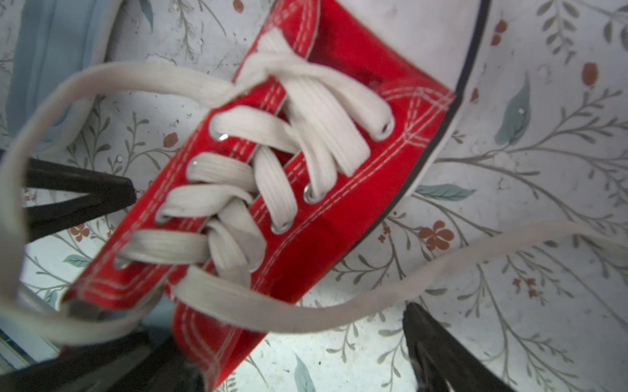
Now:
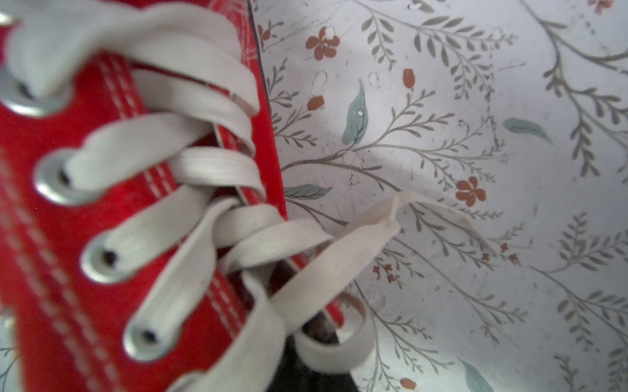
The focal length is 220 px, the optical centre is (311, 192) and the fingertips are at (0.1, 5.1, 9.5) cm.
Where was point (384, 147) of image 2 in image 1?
[545, 151]
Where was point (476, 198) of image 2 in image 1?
out of view
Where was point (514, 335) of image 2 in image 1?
out of view
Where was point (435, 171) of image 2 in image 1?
[607, 183]
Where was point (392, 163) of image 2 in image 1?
[553, 170]
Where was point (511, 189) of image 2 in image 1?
out of view
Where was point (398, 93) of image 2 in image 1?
[573, 91]
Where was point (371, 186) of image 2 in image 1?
[524, 193]
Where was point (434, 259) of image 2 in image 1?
[590, 280]
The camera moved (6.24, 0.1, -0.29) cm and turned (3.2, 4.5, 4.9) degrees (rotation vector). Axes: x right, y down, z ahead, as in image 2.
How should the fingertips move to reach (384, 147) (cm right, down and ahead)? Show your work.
Same point in image 1: (545, 151)
Lens distortion: small
Without the rotation = (545, 151) rotated by (-3.2, -4.5, -4.9) degrees = (505, 149)
Parallax in x = 505 - 384 = 121 px
Pixels from centre = 505 - 311 = 194 px
Depth = (focal length · move right - pixels from centre · move ahead) / parallax = (220 · 6.24 - 194 · (-0.29)) / 121 = (1372.8 - (-56.26)) / 121 = 1429.06 / 121 = 11.8 cm
Right of the camera = (x - centre x) · depth / focal length = (384 - 311) · 11.8 / 220 = 3.9 cm
Down from the camera = (y - centre y) · depth / focal length = (147 - 192) · 11.8 / 220 = -2.4 cm
From the fingertips = (right, down, depth) - fingertips = (3.9, -2.4, 11.8) - (0.1, 5.1, 9.5) = (3.8, -7.5, 2.3) cm
Between the fingers? no
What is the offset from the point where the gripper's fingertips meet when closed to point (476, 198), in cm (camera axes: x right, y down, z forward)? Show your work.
Same point in image 1: out of view, so can't triangulate
Depth by eye ≈ 11.3 cm
Right of the camera = (x - centre x) · depth / focal length = (476 - 311) · 11.3 / 220 = 8.5 cm
Down from the camera = (y - centre y) · depth / focal length = (198 - 192) · 11.3 / 220 = 0.3 cm
From the fingertips = (right, down, depth) - fingertips = (8.5, 0.3, 11.3) - (0.1, 5.1, 9.5) = (8.4, -4.8, 1.8) cm
Between the fingers? no
